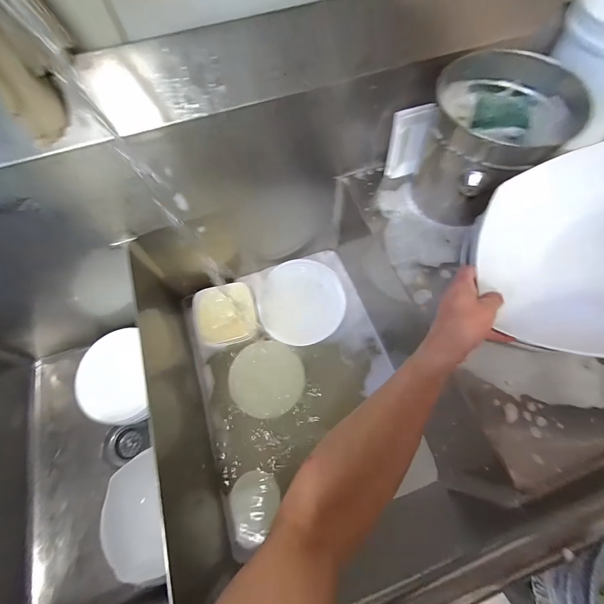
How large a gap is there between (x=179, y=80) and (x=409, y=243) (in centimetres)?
45.2

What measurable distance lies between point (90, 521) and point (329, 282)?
2.628ft

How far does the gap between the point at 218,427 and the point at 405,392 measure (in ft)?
1.696

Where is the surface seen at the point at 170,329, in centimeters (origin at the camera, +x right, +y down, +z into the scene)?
(-31.7, 6.5, 71.7)

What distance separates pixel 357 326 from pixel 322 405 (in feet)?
0.682

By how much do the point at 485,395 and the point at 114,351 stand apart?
83.6cm

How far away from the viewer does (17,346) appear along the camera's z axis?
2.544ft

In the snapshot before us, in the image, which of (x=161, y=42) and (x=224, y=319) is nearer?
(x=161, y=42)

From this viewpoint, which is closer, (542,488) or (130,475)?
(542,488)

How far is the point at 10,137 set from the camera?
42.8 centimetres

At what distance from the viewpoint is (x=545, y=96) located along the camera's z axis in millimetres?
468

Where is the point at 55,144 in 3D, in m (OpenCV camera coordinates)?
(-0.360, -0.231, 0.435)

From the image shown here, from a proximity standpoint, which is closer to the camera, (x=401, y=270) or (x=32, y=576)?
(x=401, y=270)

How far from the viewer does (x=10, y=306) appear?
0.725m

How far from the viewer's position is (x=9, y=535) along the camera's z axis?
0.690 meters

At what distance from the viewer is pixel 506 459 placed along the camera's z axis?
41.1 centimetres

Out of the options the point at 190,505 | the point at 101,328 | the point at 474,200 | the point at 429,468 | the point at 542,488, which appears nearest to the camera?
the point at 542,488

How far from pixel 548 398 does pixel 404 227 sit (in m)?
0.359

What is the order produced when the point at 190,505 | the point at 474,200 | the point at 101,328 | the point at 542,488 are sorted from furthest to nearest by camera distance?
the point at 101,328 → the point at 190,505 → the point at 474,200 → the point at 542,488

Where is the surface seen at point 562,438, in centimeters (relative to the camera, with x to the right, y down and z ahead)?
(36.5, 19.1, 41.6)

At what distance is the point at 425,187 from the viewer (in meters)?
0.560

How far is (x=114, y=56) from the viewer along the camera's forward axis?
37.9 cm

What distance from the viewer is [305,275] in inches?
31.53
